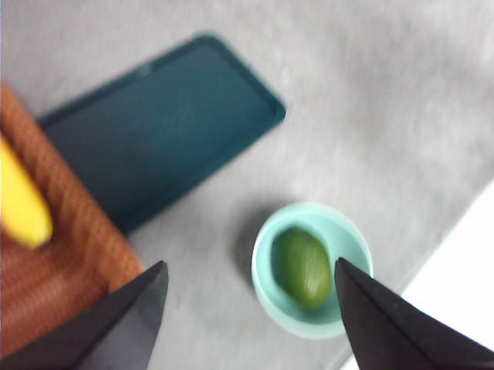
State whether the avocado appears left or right of the gripper.
Answer:
Right.
How far does the TCP still need to travel forward to reach the level of the avocado? No need to be exact.
Answer:
Roughly 19 cm.
